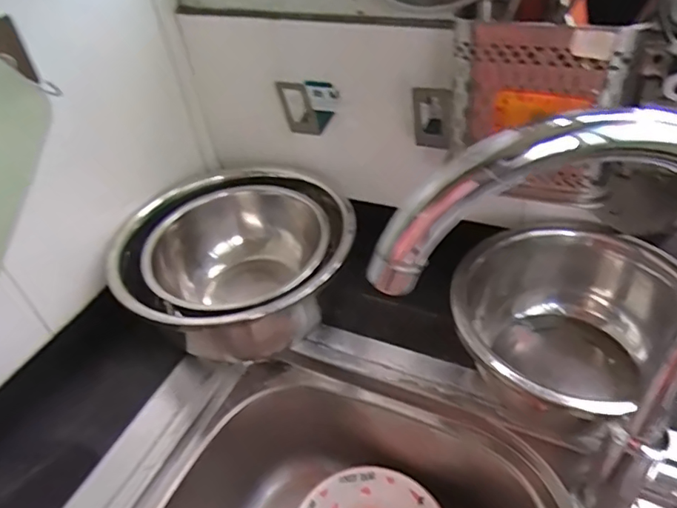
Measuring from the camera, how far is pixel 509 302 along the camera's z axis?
581 mm

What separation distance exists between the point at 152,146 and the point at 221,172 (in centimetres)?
21.8

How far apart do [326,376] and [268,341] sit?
0.082 metres

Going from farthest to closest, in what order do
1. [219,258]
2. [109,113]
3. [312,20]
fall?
[109,113], [219,258], [312,20]

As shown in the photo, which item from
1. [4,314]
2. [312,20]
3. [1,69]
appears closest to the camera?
[1,69]

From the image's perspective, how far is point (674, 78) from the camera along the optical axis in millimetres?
442

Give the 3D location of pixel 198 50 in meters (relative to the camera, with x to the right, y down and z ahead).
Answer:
(-0.198, -0.287, 0.757)

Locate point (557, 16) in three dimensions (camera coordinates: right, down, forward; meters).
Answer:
(0.172, -0.187, 0.422)

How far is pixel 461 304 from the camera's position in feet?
1.748

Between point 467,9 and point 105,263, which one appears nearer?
point 467,9

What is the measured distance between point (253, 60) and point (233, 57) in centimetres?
4.5

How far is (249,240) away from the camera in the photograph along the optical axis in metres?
0.678

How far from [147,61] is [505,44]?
0.478 m

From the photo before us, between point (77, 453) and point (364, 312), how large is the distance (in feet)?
1.142

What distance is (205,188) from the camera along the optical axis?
2.262ft

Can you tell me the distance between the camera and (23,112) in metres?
0.496

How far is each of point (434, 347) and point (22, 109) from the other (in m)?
0.498

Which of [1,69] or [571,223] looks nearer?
[1,69]

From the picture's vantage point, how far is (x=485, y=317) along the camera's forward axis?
0.585 metres

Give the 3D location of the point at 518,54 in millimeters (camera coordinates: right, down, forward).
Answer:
(148, -164, 440)

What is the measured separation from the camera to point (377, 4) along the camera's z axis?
22.31 inches

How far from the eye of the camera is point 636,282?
48.4 centimetres

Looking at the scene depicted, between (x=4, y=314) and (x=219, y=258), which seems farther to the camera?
(x=219, y=258)
